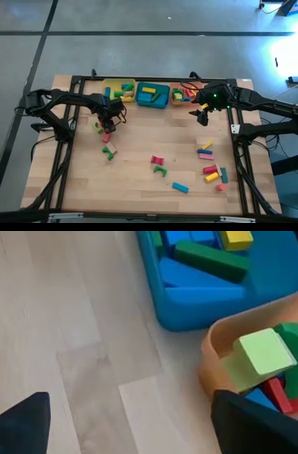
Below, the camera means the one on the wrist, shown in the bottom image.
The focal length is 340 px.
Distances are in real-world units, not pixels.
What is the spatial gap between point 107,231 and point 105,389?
18.4 cm

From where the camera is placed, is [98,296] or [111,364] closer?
[111,364]

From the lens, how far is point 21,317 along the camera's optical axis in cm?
32.5

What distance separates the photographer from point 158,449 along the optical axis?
294 mm

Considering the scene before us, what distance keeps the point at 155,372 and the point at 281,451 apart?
24.6cm

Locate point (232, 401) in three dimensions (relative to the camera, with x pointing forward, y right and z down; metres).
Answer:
(0.099, 0.023, 0.017)

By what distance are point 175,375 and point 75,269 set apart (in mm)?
154

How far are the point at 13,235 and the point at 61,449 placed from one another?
0.791ft

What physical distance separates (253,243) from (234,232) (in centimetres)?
2.2

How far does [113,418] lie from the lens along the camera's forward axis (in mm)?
299

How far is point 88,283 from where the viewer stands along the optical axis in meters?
0.352

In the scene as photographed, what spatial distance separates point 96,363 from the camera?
0.317 meters

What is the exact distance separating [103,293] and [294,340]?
0.180 metres

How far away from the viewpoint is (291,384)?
302mm

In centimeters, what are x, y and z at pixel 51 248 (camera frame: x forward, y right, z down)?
(36.3, -10.8, -10.4)

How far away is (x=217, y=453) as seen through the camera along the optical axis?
0.983ft

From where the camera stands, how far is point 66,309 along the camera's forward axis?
1.102 ft

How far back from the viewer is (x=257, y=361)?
0.801ft

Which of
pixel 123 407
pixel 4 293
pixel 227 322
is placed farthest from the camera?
pixel 4 293

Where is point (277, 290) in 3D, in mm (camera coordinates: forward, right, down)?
(333, 116, -47)

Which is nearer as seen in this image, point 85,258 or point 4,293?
point 4,293

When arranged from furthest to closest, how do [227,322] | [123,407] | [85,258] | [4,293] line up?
[85,258] > [4,293] > [123,407] > [227,322]
